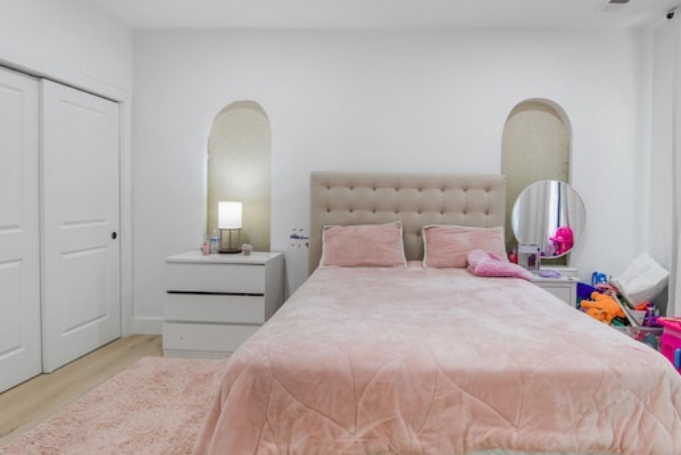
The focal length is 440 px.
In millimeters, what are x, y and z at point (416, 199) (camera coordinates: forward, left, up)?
(3431, -608, 220)

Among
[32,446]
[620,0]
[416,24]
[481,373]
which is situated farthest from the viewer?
[416,24]

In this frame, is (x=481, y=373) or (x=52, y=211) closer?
(x=481, y=373)

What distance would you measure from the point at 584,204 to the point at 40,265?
3.96m

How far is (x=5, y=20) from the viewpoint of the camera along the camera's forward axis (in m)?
2.62

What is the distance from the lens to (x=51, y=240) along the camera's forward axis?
9.90 feet

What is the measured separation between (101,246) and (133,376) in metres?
1.13

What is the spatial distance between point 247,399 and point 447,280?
1.57 m

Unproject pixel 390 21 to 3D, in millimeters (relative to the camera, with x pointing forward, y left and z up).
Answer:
(3371, -393, 1599)

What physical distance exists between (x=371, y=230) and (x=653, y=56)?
2.64 meters

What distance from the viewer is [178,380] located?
9.35ft

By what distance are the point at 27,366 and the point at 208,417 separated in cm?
213

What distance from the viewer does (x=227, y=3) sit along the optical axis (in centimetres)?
317

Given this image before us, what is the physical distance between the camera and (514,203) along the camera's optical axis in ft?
11.6

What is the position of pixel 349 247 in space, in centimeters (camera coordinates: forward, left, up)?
(319, -7, -14)

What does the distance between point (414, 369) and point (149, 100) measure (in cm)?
335

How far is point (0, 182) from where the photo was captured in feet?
8.84

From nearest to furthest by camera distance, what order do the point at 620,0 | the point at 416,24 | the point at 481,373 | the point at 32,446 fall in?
the point at 481,373
the point at 32,446
the point at 620,0
the point at 416,24

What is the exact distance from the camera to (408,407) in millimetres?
1366

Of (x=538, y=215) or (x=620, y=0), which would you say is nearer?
(x=620, y=0)

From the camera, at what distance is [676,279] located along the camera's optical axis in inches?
112

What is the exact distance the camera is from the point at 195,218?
3.78 m

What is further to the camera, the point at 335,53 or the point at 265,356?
the point at 335,53
